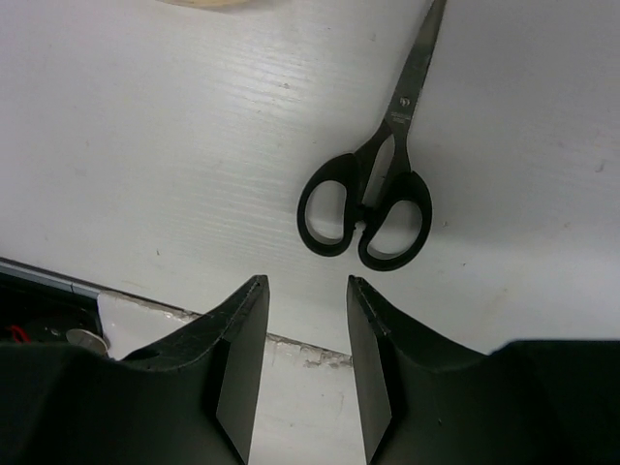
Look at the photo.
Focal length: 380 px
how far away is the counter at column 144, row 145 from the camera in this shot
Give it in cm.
Estimated at 17.5 centimeters.
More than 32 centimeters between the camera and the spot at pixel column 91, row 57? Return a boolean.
False
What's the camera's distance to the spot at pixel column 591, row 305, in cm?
The spot at pixel column 591, row 305 sits about 17.8 centimeters away.
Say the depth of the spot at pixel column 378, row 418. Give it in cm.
Close to 8.0 centimeters.
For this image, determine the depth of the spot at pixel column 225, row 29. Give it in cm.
The depth is 14.0 centimeters.
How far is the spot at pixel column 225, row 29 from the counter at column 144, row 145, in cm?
About 6.7 centimeters.
